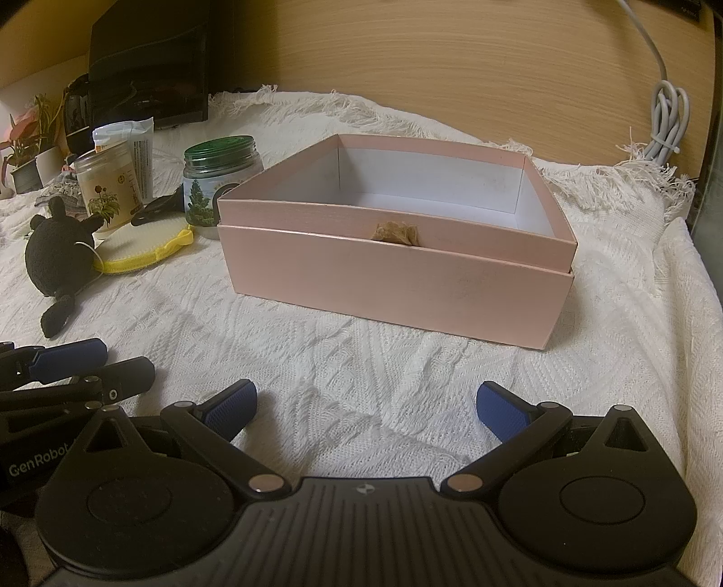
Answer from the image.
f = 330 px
viewer distance to the spot at (474,408) = 0.146 metres
point-to-point distance the spot at (474,408)–the spot at (151,151) = 0.444 metres
more distant: the spot at (447,369) or the spot at (253,419) = the spot at (447,369)
